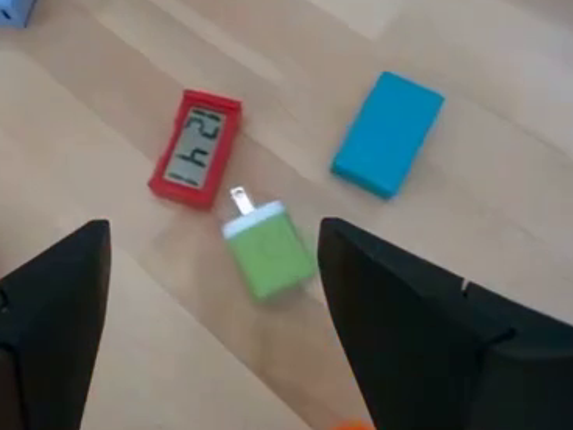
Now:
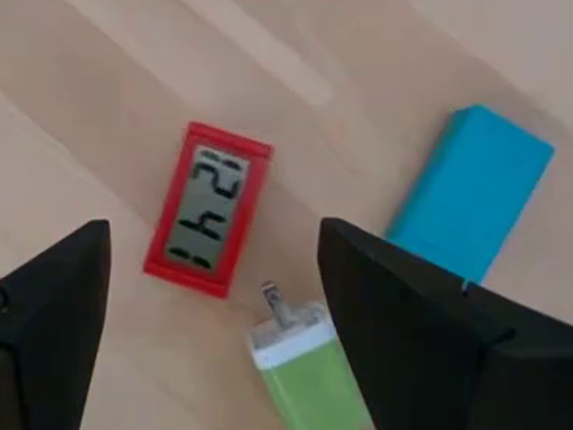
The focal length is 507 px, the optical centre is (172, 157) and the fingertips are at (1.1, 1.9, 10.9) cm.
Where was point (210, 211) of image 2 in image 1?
[198, 148]
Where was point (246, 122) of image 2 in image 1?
[226, 96]
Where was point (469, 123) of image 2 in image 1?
[381, 83]
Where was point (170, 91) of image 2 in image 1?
[173, 80]
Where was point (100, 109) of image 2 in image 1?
[125, 92]
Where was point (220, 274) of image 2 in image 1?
[204, 190]
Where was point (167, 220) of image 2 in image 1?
[167, 155]
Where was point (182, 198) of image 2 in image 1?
[178, 140]
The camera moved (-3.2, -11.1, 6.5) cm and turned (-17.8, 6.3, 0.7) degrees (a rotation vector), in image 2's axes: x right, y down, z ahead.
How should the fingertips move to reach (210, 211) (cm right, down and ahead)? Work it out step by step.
Match in image 1: (198, 148)
Lens distortion: small
With the camera's turn undone = (198, 148) rotated by (17.8, -6.3, -0.7) degrees = (140, -16)
Parallax in y = -16 - 211 = -227 px
Pixels from centre = -16 - 157 = -173 px
Depth = (focal length · move down - pixels from centre · move ahead) / parallax = (507 · (-11.1) - (-173) · 6.5) / (-227) = (-5627.7 - (-1124.5)) / (-227) = -4503.2 / (-227) = 19.8 cm
Right of the camera = (x - centre x) · depth / focal length = (210 - 172) · 19.8 / 507 = 1.5 cm
Down from the camera = (y - centre y) · depth / focal length = (211 - 157) · 19.8 / 507 = 2.1 cm
Offset = (right, down, depth) - fingertips = (1.5, 2.1, 19.8) - (1.1, 1.9, 10.9) = (0.4, 0.2, 8.9) cm
Would the fingertips close on that exact spot? no
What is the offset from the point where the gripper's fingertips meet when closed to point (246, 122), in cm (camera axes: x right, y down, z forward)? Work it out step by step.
Match in image 1: (226, 96)
Lens distortion: small
With the camera's turn undone = (226, 96) rotated by (17.8, -6.3, -0.7) degrees = (170, -75)
Parallax in y = -75 - 122 = -197 px
Pixels from centre = -75 - 157 = -232 px
Depth = (focal length · move down - pixels from centre · move ahead) / parallax = (507 · (-11.1) - (-232) · 6.5) / (-197) = (-5627.7 - (-1508)) / (-197) = -4119.7 / (-197) = 20.9 cm
Right of the camera = (x - centre x) · depth / focal length = (246 - 172) · 20.9 / 507 = 3.1 cm
Down from the camera = (y - centre y) · depth / focal length = (122 - 157) · 20.9 / 507 = -1.4 cm
Offset = (right, down, depth) - fingertips = (3.1, -1.4, 20.9) - (1.1, 1.9, 10.9) = (2.0, -3.3, 10.0) cm
Would the fingertips close on that exact spot? no
